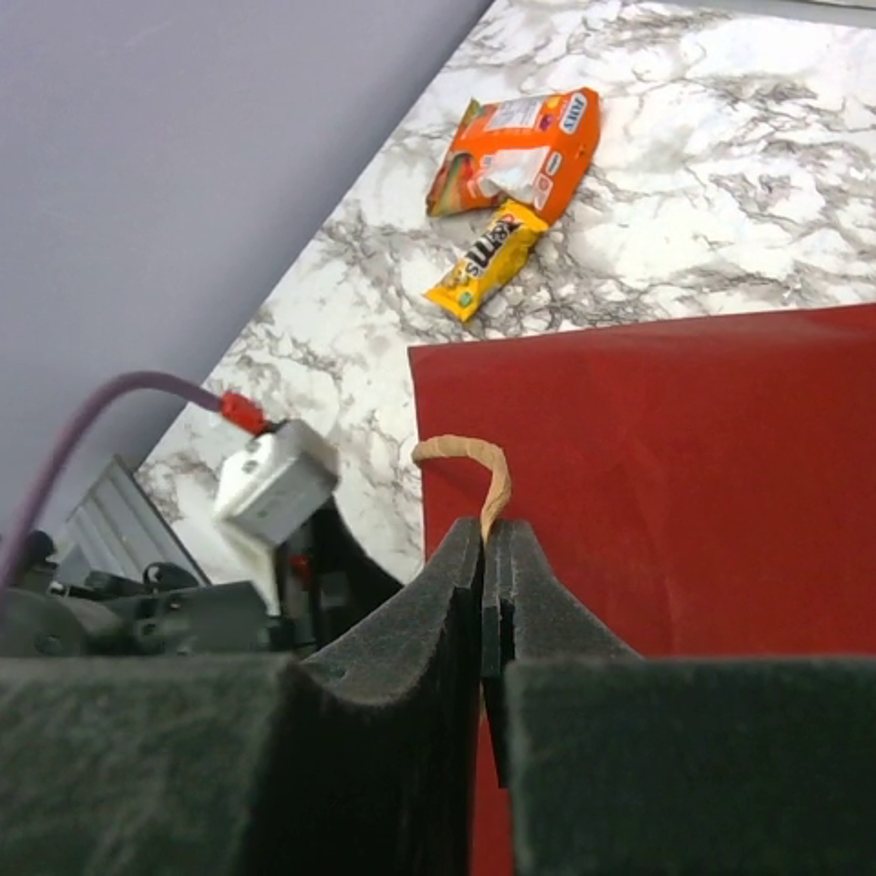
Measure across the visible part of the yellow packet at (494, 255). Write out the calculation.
Physical span ≈ 11.0 cm
Endpoints: (448, 309), (532, 212)
Span in pixels = √((532 - 448)² + (309 - 212)²) = 128 px
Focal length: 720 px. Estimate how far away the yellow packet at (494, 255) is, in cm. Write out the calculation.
Depth = focal length · physical span / span in pixels = 720 · 11.0 / 128 = 61.9 cm
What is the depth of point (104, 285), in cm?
71.0
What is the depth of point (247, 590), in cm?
32.5
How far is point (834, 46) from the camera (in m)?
0.574
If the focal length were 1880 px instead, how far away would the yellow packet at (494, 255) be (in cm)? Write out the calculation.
Depth = focal length · physical span / span in pixels = 1880 · 11.0 / 128 = 161.6 cm
